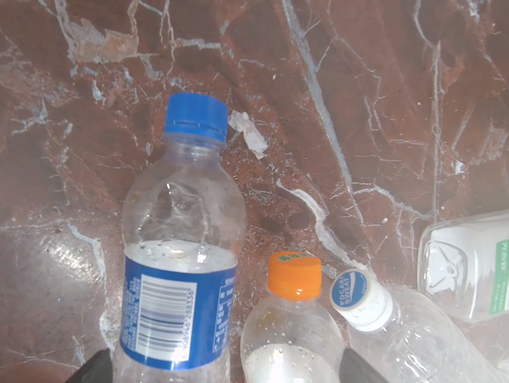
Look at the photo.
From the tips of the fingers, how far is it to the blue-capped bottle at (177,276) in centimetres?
3.7 centimetres

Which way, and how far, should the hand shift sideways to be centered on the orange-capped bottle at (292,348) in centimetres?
Right: 3.7 centimetres

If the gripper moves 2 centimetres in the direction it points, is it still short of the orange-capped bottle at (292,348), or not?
Yes

